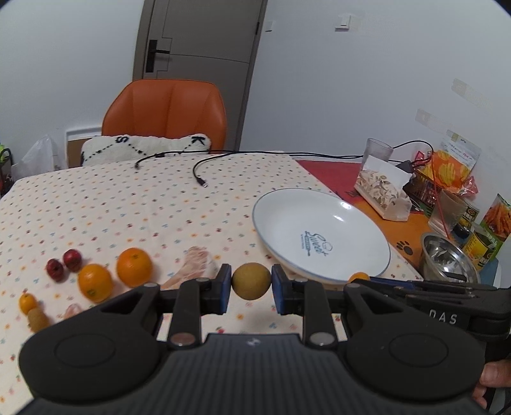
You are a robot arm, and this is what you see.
what is distance between the chair seen at (166, 112) and the brown kiwi seen at (251, 282)
Report lengths in inches. Format: JSON
=> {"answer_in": 33.5}
Is the brown kiwi seen at (251, 282)'s width under 2 in? Format: JSON
=> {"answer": true}
Distance from camera: which is greater, the tablecloth seen at (128, 204) or the brown kiwi seen at (251, 282)? Format: JSON
=> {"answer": "tablecloth"}
